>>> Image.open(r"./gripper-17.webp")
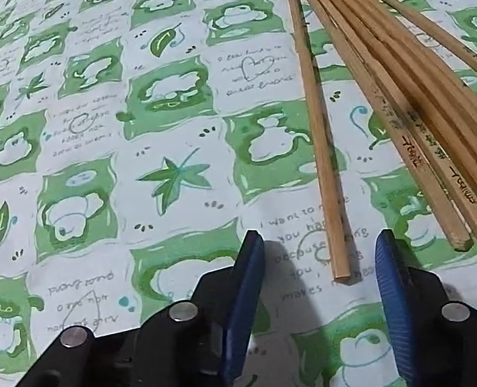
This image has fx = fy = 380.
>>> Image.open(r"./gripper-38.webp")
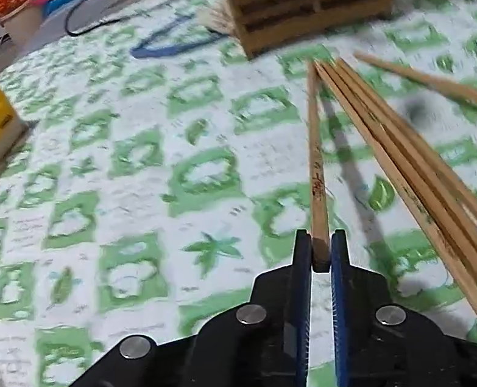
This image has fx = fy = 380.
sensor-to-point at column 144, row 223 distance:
8 in
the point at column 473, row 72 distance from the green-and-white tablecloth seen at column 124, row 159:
10 in
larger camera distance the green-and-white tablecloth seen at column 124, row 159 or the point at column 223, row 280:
The green-and-white tablecloth seen at column 124, row 159
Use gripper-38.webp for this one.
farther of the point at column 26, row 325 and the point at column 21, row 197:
The point at column 21, row 197
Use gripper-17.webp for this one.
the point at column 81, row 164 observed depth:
7 in
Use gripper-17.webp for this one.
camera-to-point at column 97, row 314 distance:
5 in
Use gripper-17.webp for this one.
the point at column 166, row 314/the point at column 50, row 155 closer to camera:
The point at column 166, row 314
